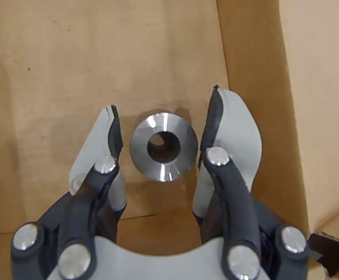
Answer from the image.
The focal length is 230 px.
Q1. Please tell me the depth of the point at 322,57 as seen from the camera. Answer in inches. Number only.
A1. 5.0

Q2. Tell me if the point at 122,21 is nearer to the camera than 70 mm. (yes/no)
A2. no

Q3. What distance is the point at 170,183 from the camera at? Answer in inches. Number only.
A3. 7.1

